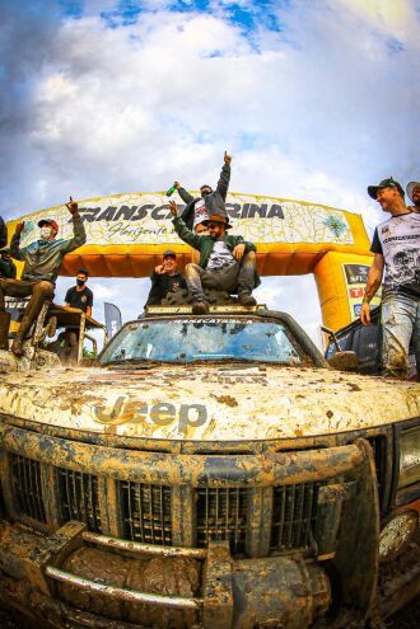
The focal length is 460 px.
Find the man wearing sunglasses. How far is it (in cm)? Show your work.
Location: (218, 261)
Edge pixels: (173, 201), (243, 305)
Apparent size = sqrt((243 - 173)^2 + (305 - 201)^2) = 125 px
Actual size: about 121.2 cm
Distance = focal length * actual size / apparent size = 460 * 121.2 / 125 = 446.0 cm
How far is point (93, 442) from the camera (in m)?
1.807
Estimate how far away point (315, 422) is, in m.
1.805
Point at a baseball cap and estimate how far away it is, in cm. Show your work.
Location: (385, 186)
Edge pixels: (368, 191), (400, 183)
Apparent size = sqrt((400 - 368)^2 + (191 - 183)^2) = 33 px
Actual size: about 26.4 cm
Distance = focal length * actual size / apparent size = 460 * 26.4 / 33 = 368.0 cm
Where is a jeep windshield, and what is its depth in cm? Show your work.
Location: (201, 341)
Edge pixels: (107, 346), (295, 343)
Apparent size = sqrt((295 - 107)^2 + (346 - 343)^2) = 188 px
Actual size: about 125.9 cm
Distance = focal length * actual size / apparent size = 460 * 125.9 / 188 = 308.1 cm
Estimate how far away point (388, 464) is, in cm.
192.4
